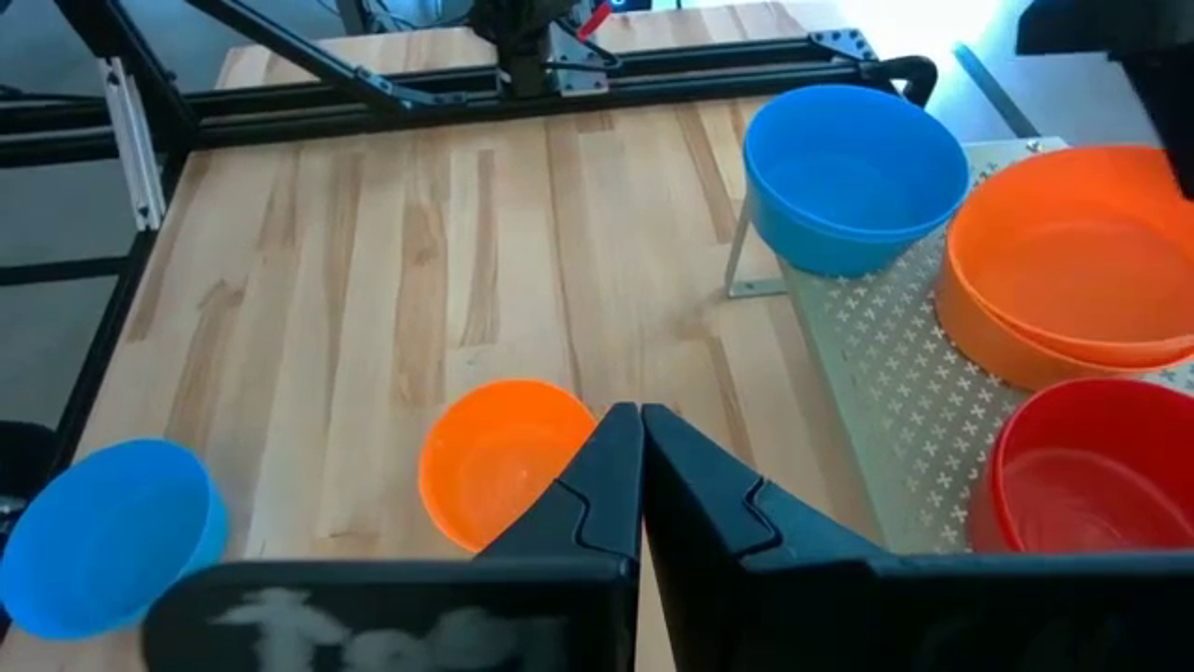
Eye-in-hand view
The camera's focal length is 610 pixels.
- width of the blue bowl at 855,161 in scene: 0.11 meters
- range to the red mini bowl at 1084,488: 0.27 meters
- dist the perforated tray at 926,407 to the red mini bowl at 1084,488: 0.07 meters
